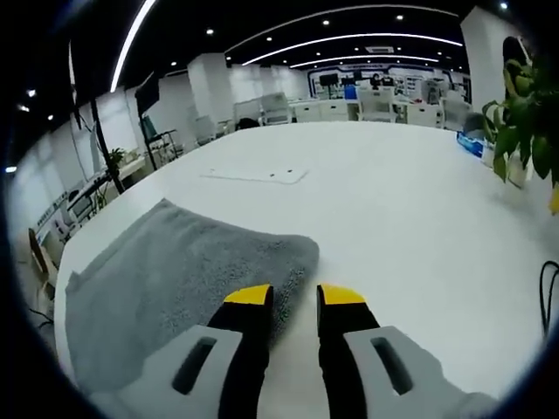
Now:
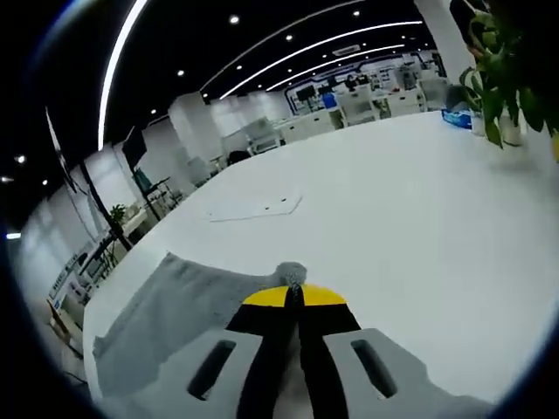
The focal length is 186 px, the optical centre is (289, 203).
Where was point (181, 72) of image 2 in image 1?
[210, 31]
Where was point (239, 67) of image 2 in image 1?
[269, 39]
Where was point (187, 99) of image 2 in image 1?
[209, 59]
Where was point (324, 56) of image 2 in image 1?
[356, 49]
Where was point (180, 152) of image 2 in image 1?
[191, 108]
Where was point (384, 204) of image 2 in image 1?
[383, 196]
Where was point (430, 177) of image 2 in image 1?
[429, 185]
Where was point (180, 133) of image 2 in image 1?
[195, 90]
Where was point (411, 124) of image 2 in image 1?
[424, 136]
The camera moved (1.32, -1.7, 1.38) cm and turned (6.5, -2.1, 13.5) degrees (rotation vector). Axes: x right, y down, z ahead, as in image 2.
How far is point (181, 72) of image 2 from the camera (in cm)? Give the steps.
Match in image 1: (210, 31)
Lens distortion: too large to triangulate
Depth: about 250.4 cm
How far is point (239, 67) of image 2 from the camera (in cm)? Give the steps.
Match in image 1: (269, 39)
Lens distortion: too large to triangulate
Depth: about 385.4 cm
